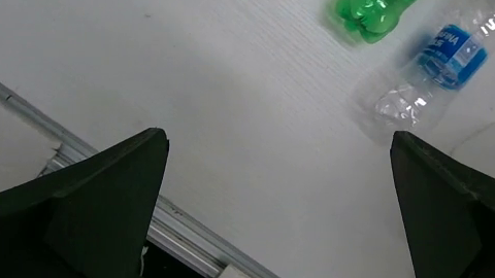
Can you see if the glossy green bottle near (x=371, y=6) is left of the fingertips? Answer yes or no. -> No
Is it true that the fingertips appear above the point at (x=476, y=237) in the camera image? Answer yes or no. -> Yes
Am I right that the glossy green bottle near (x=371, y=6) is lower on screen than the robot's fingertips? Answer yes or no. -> No
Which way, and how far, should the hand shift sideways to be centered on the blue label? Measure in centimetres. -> Right by 16 cm
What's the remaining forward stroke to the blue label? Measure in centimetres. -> 20 cm
